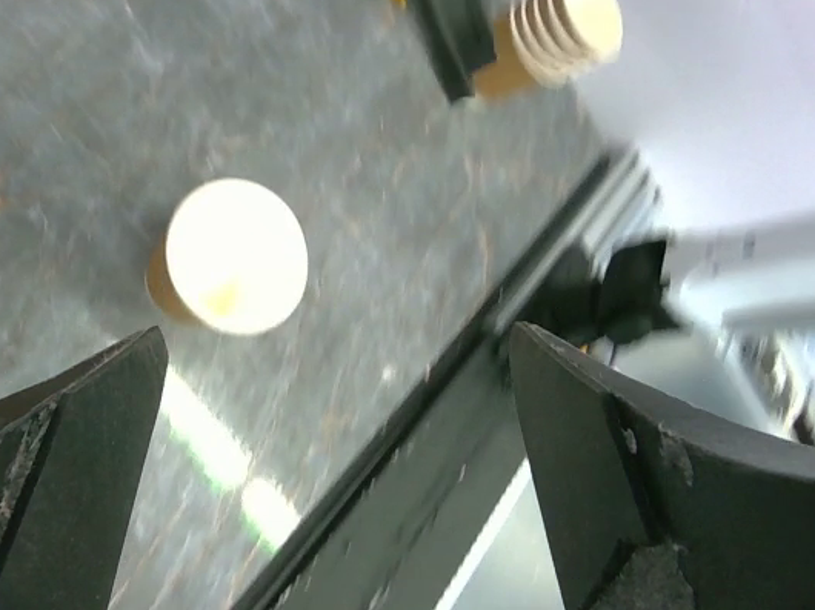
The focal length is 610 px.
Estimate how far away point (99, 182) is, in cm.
40.4
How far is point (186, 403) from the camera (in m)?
0.408
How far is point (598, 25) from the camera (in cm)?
52.3
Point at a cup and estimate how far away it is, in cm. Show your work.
Pixel: (229, 263)
Edge pixels: (209, 327), (257, 184)
Size in pixels = sqrt((257 - 209)^2 + (327 - 184)^2) = 151 px
Actual size ≈ 9.1 cm
Distance from the camera = focal length * actual size / size in pixels = 610 * 9.1 / 151 = 36.8 cm
